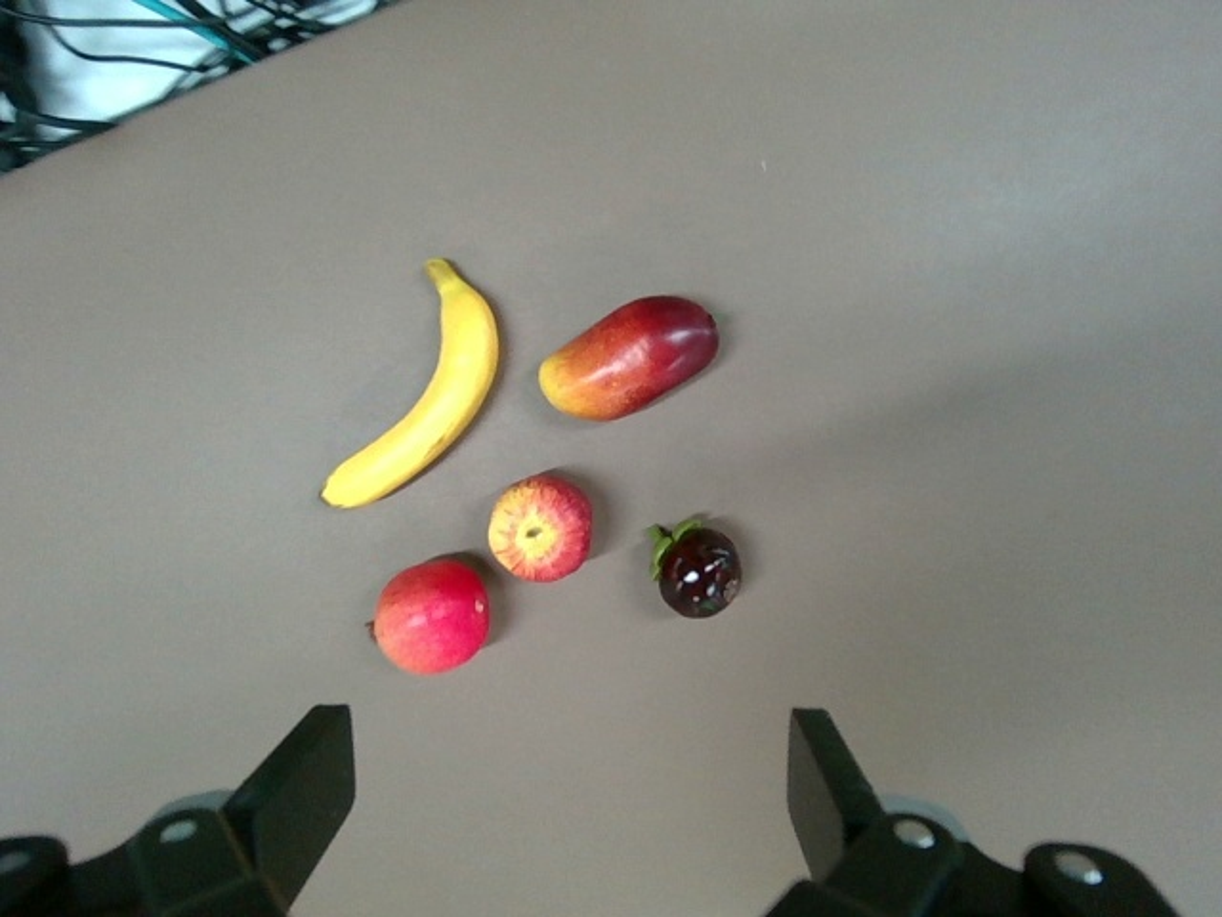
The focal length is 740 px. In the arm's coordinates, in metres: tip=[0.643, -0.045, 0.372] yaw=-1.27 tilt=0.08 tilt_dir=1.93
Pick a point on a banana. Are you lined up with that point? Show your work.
Banana: at (413, 444)
Going straight down, the gripper lands at: (643, 504)
Error right in the image ≈ -0.154 m
Error up in the image ≈ 0.049 m
Image right, in the arm's axes = (cos(yaw), sin(yaw)) = (cos(-1.27), sin(-1.27)) = (0.296, -0.955)
Image up, in the arm's axes = (-sin(yaw), cos(yaw)) = (0.955, 0.296)
Move = error right · image right + error up · image up = -0.154 · (0.296, -0.955) + 0.049 · (0.955, 0.296) = (0.001, 0.162) m
Target = tip + move = (0.643, -0.045) + (0.001, 0.162) = (0.644, 0.117) m
Length of the move = √(0.001² + 0.162²) = 0.162 m
Lined up (within 0.02 m)? 0.162 ≥ 0.02, so no
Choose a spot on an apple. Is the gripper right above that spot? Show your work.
Apple: at (541, 520)
Going straight down, the gripper lands at: (643, 504)
Error right in the image ≈ -0.063 m
Error up in the image ≈ -0.001 m
Image right, in the arm's axes = (cos(yaw), sin(yaw)) = (cos(-1.27), sin(-1.27)) = (0.296, -0.955)
Image up, in the arm's axes = (-sin(yaw), cos(yaw)) = (0.955, 0.296)
Move = error right · image right + error up · image up = -0.063 · (0.296, -0.955) + (-0.001) · (0.955, 0.296) = (-0.020, 0.060) m
Target = tip + move = (0.643, -0.045) + (-0.020, 0.060) = (0.623, 0.015) m
Length of the move = √((-0.020)² + 0.060²) = 0.063 m
Lined up (within 0.02 m)? 0.063 ≥ 0.02, so no
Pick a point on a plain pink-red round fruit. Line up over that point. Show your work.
Plain pink-red round fruit: at (430, 619)
Going straight down, the gripper lands at: (643, 504)
Error right in the image ≈ -0.139 m
Error up in the image ≈ -0.066 m
Image right, in the arm's axes = (cos(yaw), sin(yaw)) = (cos(-1.27), sin(-1.27)) = (0.296, -0.955)
Image up, in the arm's axes = (-sin(yaw), cos(yaw)) = (0.955, 0.296)
Move = error right · image right + error up · image up = -0.139 · (0.296, -0.955) + (-0.066) · (0.955, 0.296) = (-0.104, 0.113) m
Target = tip + move = (0.643, -0.045) + (-0.104, 0.113) = (0.539, 0.068) m
Length of the move = √((-0.104)² + 0.113²) = 0.154 m
Lined up to begin with (within 0.02 m)? 0.154 ≥ 0.02, so no
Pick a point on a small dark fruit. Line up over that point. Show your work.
Small dark fruit: at (697, 572)
Going straight down, the gripper lands at: (643, 504)
Error right in the image ≈ 0.038 m
Error up in the image ≈ -0.039 m
Image right, in the arm's axes = (cos(yaw), sin(yaw)) = (cos(-1.27), sin(-1.27)) = (0.296, -0.955)
Image up, in the arm's axes = (-sin(yaw), cos(yaw)) = (0.955, 0.296)
Move = error right · image right + error up · image up = 0.038 · (0.296, -0.955) + (-0.039) · (0.955, 0.296) = (-0.026, -0.048) m
Target = tip + move = (0.643, -0.045) + (-0.026, -0.048) = (0.617, -0.093) m
Length of the move = √((-0.026)² + (-0.048)²) = 0.055 m
Lined up to begin with (within 0.02 m)? 0.055 ≥ 0.02, so no
